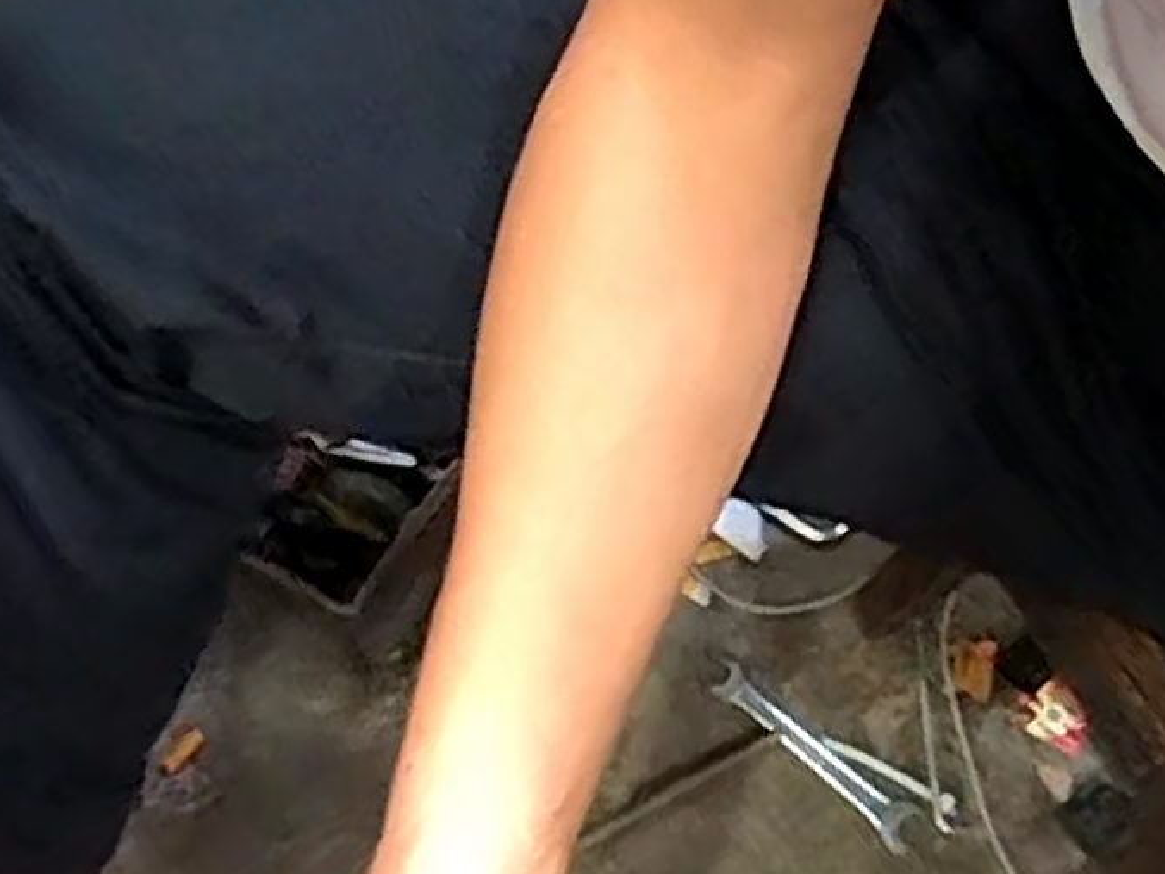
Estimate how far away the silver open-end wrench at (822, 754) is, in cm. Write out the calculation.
Edge pixels: (725, 671), (906, 834)
Physical span across the line of sight ≈ 13.6 cm
Apparent span = √((906 - 725)² + (834 - 671)²) = 244 px
Focal length ≈ 1310 px
Distance from the camera = focal length · physical span / apparent span = 1310 · 13.6 / 244 = 73.0 cm
